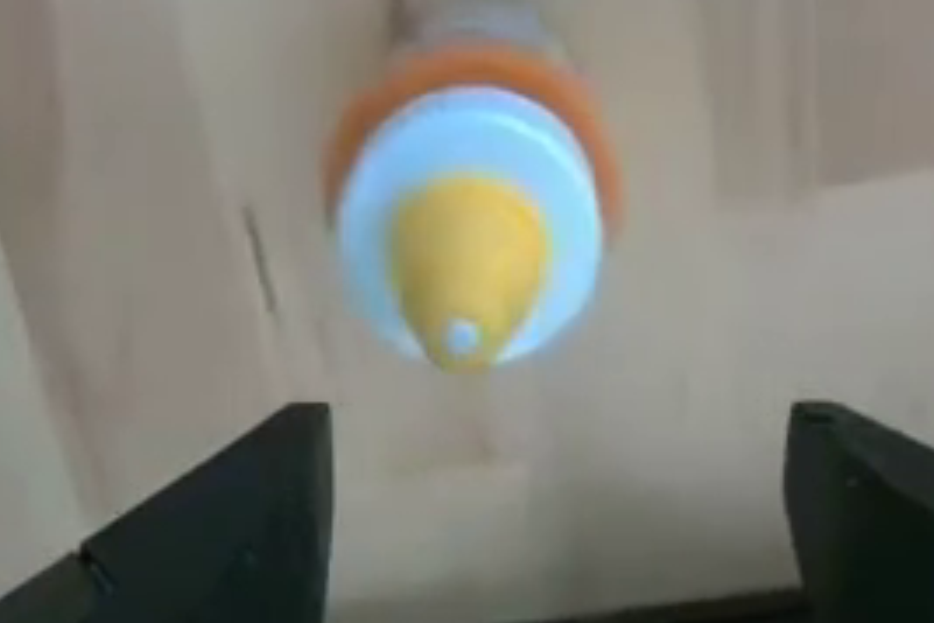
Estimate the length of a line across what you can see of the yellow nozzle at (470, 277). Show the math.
True span ≈ 2.4 cm
Edges: (470, 176), (470, 369)
Apparent span = 369 - 176 = 193 px
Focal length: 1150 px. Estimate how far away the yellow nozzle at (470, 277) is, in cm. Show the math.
Distance = focal length · true span / apparent span = 1150 · 2.4 / 193 = 14.3 cm
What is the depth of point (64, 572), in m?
0.071
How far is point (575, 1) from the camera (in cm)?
19.8
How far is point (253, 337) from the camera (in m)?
0.218
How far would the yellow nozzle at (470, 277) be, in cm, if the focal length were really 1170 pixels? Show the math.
Distance = focal length · true span / apparent span = 1170 · 2.4 / 193 = 14.5 cm
